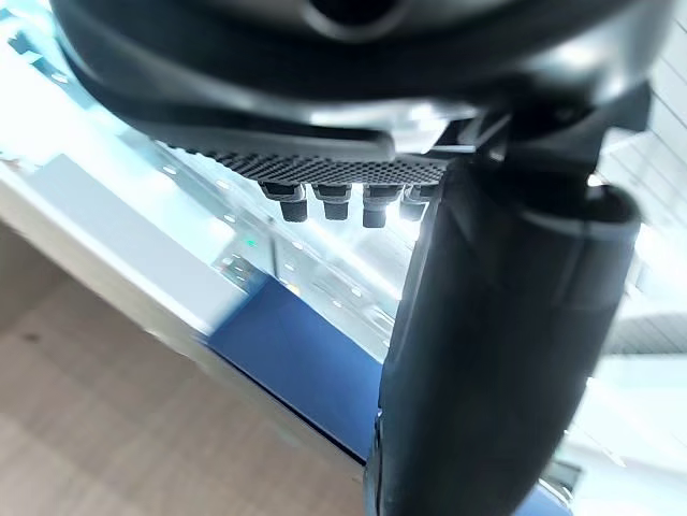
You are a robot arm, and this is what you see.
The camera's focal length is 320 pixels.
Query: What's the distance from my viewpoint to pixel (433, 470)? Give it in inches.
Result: roughly 2.3 in
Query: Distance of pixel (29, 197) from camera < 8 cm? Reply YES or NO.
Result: NO
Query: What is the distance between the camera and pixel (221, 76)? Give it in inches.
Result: roughly 1.7 in
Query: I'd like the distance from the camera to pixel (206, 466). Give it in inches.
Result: roughly 19.8 in
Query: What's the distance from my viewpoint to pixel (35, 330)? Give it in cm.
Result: roughly 47.9 cm
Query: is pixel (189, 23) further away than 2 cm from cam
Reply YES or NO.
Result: YES
